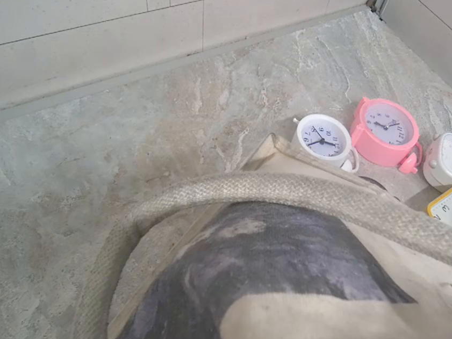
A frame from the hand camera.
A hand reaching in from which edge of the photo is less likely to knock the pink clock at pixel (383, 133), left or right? left
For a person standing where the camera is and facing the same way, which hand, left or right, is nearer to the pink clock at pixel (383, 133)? right
